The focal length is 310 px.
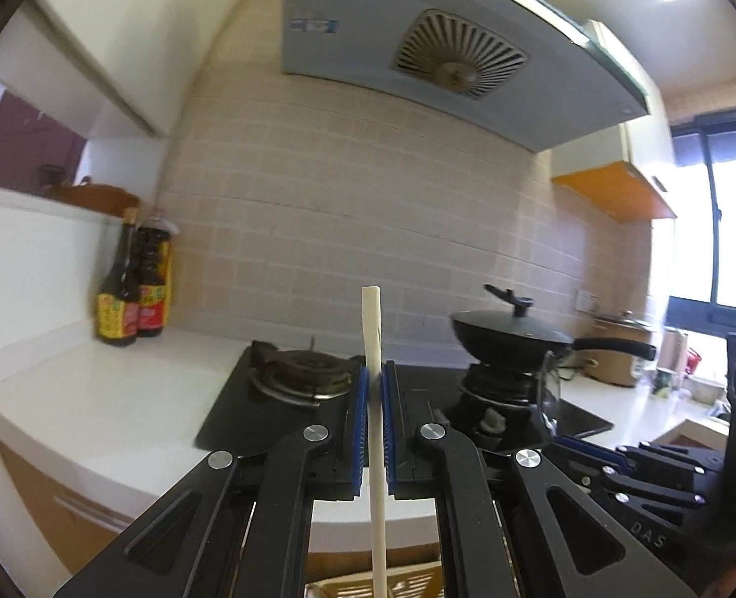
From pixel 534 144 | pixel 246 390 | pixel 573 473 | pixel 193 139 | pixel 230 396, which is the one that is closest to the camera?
pixel 573 473

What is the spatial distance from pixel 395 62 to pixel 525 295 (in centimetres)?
82.6

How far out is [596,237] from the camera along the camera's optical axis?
3.286 feet

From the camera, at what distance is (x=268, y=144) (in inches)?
27.84

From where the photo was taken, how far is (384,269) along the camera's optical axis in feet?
2.676

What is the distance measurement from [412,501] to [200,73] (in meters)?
1.090

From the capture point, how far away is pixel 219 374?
1.587ft

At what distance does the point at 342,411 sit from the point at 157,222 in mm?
684

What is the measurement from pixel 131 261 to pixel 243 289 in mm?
307

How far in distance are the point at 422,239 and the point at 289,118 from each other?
0.505 m

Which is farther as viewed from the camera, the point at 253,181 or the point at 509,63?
the point at 253,181

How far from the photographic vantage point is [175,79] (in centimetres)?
51.5

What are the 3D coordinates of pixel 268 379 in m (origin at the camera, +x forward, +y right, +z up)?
(0.480, -0.166, -0.133)

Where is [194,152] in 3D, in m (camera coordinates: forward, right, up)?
(0.661, -0.470, 0.393)

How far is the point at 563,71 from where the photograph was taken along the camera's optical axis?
0.443 metres

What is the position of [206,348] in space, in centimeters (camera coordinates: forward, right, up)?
(59.3, -35.2, -10.8)

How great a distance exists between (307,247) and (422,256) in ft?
1.033

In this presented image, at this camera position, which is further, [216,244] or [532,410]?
[216,244]

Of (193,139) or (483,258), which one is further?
(483,258)

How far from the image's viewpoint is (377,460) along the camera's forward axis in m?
0.128

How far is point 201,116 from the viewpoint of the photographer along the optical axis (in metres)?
0.648

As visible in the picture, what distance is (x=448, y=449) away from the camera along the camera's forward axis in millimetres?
71

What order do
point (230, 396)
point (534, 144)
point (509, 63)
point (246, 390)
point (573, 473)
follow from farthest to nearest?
point (534, 144)
point (509, 63)
point (246, 390)
point (230, 396)
point (573, 473)
